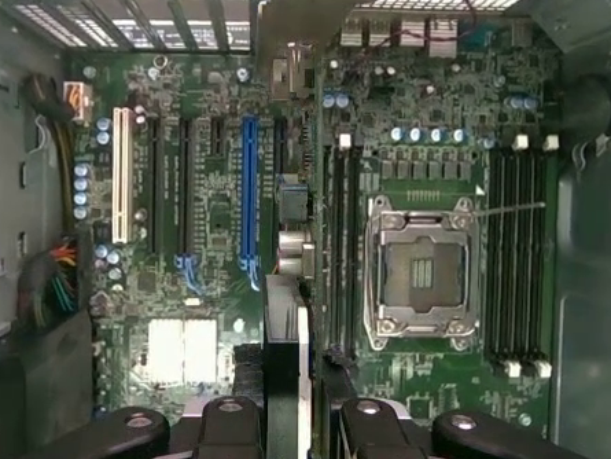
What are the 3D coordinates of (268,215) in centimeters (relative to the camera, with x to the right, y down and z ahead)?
(-2.5, -1.0, 35.4)

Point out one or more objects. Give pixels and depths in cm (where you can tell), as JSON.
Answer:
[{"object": "gpu", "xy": [286, 334]}, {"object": "processor socket", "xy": [419, 274], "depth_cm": 36.6}]

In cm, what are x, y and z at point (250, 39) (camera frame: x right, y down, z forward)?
(-3.3, -11.5, 31.9)

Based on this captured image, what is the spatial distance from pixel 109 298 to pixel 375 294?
176mm

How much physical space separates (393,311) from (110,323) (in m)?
0.19

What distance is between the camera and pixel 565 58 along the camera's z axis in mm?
360

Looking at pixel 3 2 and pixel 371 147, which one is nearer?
pixel 3 2

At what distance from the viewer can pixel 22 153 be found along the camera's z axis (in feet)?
0.93

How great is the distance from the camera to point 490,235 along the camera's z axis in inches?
14.48

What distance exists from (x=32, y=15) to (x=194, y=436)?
0.24m

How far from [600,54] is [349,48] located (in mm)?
145

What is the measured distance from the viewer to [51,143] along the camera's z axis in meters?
0.32

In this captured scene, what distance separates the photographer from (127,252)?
348 mm

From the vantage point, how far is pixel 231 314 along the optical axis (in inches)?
14.09

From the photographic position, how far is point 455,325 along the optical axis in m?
0.37

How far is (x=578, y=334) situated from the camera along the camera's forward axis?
1.168ft

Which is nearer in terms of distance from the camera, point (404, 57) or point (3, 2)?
point (3, 2)

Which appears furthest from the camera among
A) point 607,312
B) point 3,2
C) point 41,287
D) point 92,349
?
point 92,349
